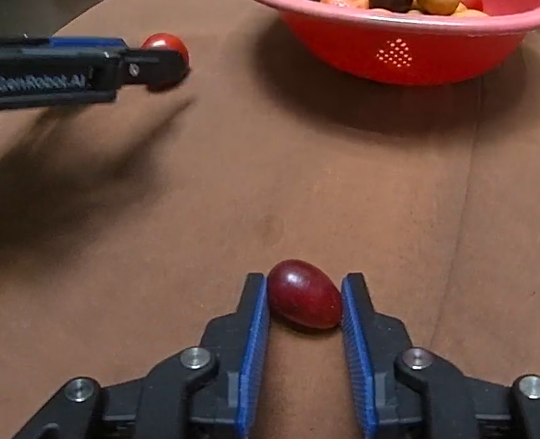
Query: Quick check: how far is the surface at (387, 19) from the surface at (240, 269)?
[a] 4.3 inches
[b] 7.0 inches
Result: a
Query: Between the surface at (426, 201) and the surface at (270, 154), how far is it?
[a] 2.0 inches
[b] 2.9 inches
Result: b
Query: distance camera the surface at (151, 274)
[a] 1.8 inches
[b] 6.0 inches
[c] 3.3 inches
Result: b
